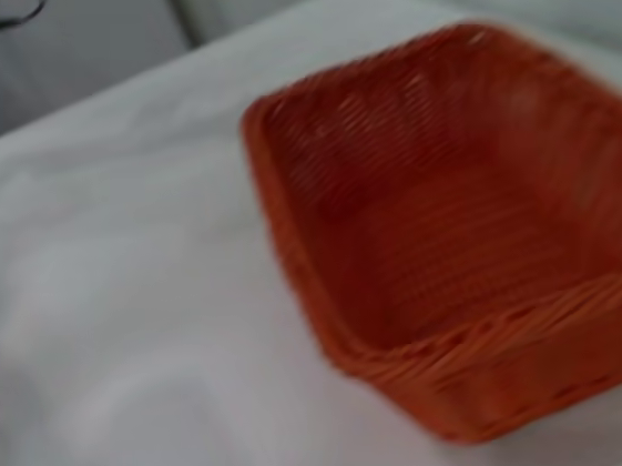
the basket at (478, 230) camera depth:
459 millimeters.
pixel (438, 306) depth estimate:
414 millimeters.
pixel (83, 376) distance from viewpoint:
470 millimeters.
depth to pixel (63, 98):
1790 millimeters.
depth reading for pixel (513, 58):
456 millimeters.
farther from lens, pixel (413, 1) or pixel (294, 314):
Pixel (413, 1).
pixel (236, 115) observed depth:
739 millimeters.
